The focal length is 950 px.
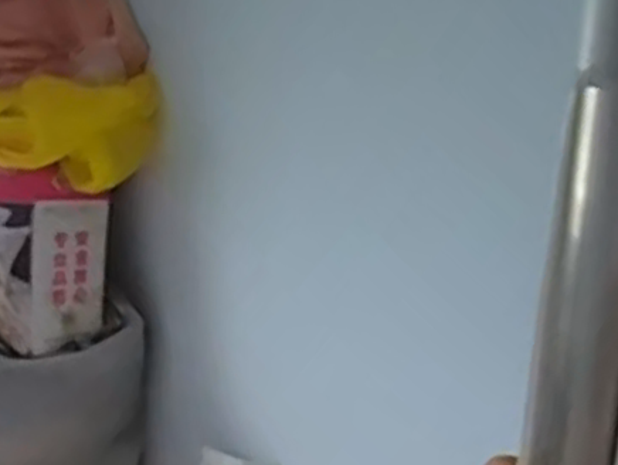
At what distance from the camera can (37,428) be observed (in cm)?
206.1

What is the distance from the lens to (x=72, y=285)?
207.3 cm

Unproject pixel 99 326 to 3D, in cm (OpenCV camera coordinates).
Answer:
(-46.6, 21.1, 211.8)

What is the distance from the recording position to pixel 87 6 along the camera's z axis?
76.63 inches

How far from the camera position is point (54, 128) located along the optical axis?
1.85 metres

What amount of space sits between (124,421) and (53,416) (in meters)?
0.17

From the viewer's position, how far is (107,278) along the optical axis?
2.12 meters

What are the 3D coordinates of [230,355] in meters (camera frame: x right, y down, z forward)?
(-0.156, 0.243, 1.869)

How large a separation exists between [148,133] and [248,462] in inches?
26.55

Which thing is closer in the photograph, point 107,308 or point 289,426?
point 289,426

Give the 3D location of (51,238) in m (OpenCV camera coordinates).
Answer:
(-0.540, 0.014, 2.008)

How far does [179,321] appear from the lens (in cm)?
194.0

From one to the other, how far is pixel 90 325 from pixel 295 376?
0.60 m

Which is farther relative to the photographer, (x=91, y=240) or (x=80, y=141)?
(x=91, y=240)

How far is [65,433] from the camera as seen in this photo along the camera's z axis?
6.893ft

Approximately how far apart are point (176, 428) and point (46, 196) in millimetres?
582

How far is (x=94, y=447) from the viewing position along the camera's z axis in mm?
2146

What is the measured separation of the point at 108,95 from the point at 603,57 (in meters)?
1.66

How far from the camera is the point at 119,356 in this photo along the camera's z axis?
2076 mm

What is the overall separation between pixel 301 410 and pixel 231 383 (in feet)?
0.69

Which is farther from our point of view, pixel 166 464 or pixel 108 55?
pixel 166 464
